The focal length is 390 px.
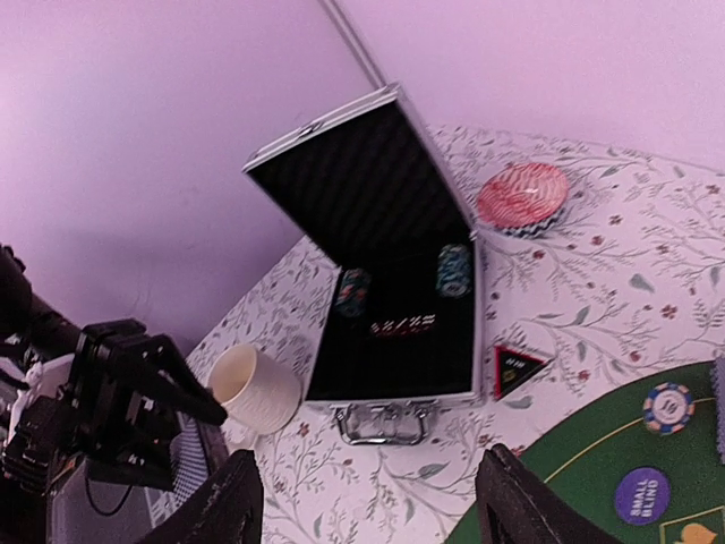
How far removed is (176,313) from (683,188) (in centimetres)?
87.7

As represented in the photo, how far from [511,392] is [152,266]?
65.1 cm

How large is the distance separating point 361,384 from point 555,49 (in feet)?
1.649

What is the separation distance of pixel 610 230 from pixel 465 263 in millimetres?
183

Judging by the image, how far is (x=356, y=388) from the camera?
42.0cm

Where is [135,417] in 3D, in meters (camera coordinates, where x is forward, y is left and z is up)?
(0.242, 0.173, -0.112)

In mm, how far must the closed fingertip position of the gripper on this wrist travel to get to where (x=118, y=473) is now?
205

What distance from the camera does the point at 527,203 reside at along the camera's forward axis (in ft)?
1.544

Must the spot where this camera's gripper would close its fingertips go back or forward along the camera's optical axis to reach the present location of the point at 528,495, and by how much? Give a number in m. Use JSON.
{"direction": "back", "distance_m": 0.028}

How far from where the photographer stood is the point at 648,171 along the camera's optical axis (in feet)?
1.327

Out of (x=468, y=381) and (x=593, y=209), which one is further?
(x=593, y=209)

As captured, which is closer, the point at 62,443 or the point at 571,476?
the point at 62,443

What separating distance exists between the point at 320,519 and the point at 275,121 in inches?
26.26

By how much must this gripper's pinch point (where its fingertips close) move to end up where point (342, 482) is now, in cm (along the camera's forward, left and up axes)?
(27.2, 2.4, -17.1)

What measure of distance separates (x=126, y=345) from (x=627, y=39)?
56.8 cm

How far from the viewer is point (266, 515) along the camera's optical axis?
0.376 metres

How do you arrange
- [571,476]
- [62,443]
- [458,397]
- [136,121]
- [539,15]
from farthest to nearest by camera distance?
[136,121] > [539,15] > [458,397] > [571,476] > [62,443]

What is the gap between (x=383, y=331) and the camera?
1.485ft

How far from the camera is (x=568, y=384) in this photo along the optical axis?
313 mm

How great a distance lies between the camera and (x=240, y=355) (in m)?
0.470

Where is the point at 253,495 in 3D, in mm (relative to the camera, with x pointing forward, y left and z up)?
(87, 29, -60)

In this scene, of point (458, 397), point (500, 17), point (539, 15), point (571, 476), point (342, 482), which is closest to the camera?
point (571, 476)

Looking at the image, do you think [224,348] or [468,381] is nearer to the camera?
[468,381]

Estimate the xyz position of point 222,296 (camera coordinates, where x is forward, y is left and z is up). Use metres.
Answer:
(0.762, 0.294, -0.055)

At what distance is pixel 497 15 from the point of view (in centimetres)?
44.5

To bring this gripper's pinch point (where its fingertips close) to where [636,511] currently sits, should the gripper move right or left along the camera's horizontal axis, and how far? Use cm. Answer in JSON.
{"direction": "right", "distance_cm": 20.6}

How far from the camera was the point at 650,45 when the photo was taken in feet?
1.007
